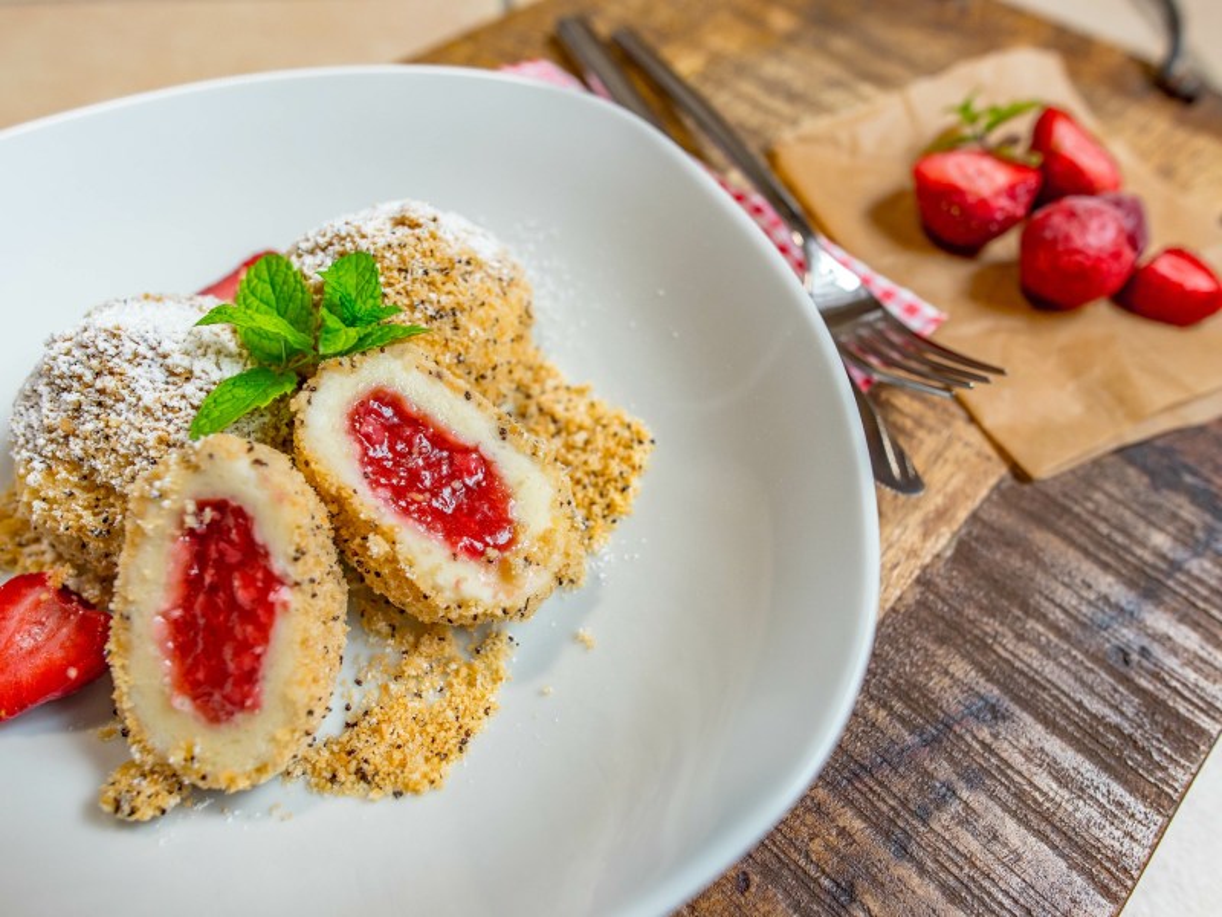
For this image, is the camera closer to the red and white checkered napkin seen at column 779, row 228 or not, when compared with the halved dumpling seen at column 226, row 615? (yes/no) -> No.
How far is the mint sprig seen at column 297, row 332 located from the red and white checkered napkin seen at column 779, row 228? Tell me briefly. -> That's roughly 5.2 inches.
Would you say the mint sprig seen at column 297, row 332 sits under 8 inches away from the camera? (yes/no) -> No.
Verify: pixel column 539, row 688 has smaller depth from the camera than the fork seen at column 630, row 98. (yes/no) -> Yes.
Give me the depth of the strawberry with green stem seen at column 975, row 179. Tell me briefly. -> Roughly 14.3 inches from the viewpoint.
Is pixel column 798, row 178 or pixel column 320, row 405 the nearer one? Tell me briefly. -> Closer: pixel column 320, row 405
